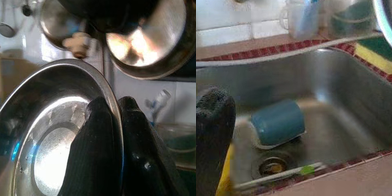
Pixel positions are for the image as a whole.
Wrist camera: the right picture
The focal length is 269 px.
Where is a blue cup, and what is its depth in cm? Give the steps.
Pixel: (277, 122)
Opposite edges: (256, 132), (303, 113)
Size in pixels = √((303 - 256)² + (132 - 113)²) = 51 px
Physical size ≈ 9.2 cm
Distance = focal length × physical size / size in pixels = 269 × 9.2 / 51 = 48.5 cm
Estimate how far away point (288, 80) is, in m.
0.57
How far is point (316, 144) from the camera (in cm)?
51.1
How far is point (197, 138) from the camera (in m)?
0.07
